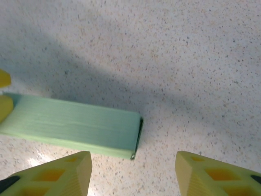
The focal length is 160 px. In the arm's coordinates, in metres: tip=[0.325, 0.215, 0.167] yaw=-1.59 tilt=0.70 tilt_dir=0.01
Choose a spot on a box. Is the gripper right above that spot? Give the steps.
Box: at (73, 124)
Spot straight below the gripper: (134, 152)
Error right in the image ≈ -0.055 m
Error up in the image ≈ 0.025 m
Image right, in the arm's axes = (cos(yaw), sin(yaw)) = (cos(-1.59), sin(-1.59)) = (-0.019, -1.000)
Image up, in the arm's axes = (-sin(yaw), cos(yaw)) = (1.000, -0.019)
Move = error right · image right + error up · image up = -0.055 · (-0.019, -1.000) + 0.025 · (1.000, -0.019) = (0.026, 0.055) m
Target = tip + move = (0.325, 0.215) + (0.026, 0.055) = (0.351, 0.270) m
Distance to move = √(0.026² + 0.055²) = 0.061 m
Lined up (within 0.02 m)? 0.061 ≥ 0.02, so no
